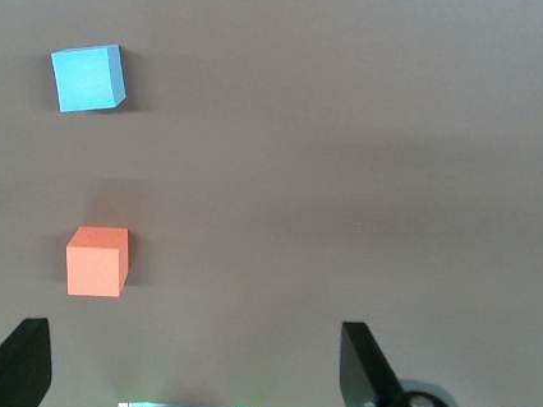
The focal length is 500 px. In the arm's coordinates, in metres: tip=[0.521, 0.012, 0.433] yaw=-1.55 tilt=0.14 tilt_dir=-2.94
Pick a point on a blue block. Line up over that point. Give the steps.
Blue block: pixel (90, 79)
Where the gripper would land: (210, 110)
Offset right in the image ≈ -0.123 m
Offset up in the image ≈ 0.046 m
Image right, in the arm's axes = (cos(yaw), sin(yaw)) = (cos(-1.55), sin(-1.55)) = (0.021, -1.000)
Image up, in the arm's axes = (-sin(yaw), cos(yaw)) = (1.000, 0.021)
Move = offset right × image right + offset up × image up = -0.123 × (0.021, -1.000) + 0.046 × (1.000, 0.021) = (0.043, 0.124) m
Goal = tip + move = (0.521, 0.012) + (0.043, 0.124) = (0.564, 0.136) m
Distance to move = √(0.043² + 0.124²) = 0.131 m
Lined up to begin with (within 0.02 m)? 0.131 ≥ 0.02, so no
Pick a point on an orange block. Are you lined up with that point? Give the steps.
Orange block: pixel (97, 249)
Where the gripper would land: (210, 110)
Offset right in the image ≈ -0.132 m
Offset up in the image ≈ -0.148 m
Image right, in the arm's axes = (cos(yaw), sin(yaw)) = (cos(-1.55), sin(-1.55)) = (0.021, -1.000)
Image up, in the arm's axes = (-sin(yaw), cos(yaw)) = (1.000, 0.021)
Move = offset right × image right + offset up × image up = -0.132 × (0.021, -1.000) + (-0.148) × (1.000, 0.021) = (-0.151, 0.129) m
Goal = tip + move = (0.521, 0.012) + (-0.151, 0.129) = (0.370, 0.141) m
Distance to move = √((-0.151)² + 0.129²) = 0.199 m
Lined up (within 0.02 m)? 0.199 ≥ 0.02, so no
